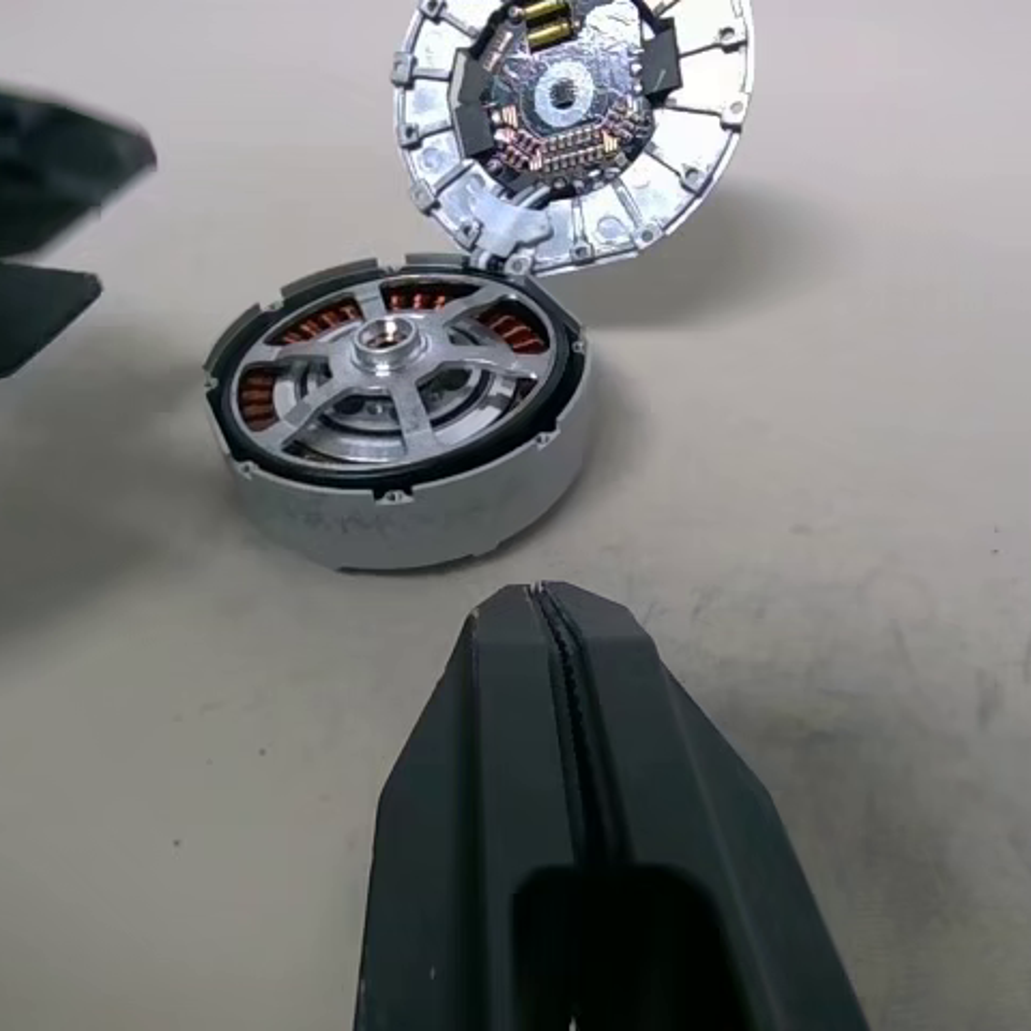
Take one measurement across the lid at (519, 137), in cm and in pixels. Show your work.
True size ≈ 8.9 cm
Opposite edges: (398, 137), (737, 137)
Size in pixels = 737 − 398 = 339 px
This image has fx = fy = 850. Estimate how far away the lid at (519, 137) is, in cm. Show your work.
Distance from the camera = focal length × true size ÷ size in pixels = 850 × 8.9 ÷ 339 = 22.3 cm
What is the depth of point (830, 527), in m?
0.188
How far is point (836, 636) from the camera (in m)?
0.169
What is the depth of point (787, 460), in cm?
20.4
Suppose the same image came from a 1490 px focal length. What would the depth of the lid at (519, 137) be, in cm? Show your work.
Distance from the camera = focal length × true size ÷ size in pixels = 1490 × 8.9 ÷ 339 = 39.1 cm
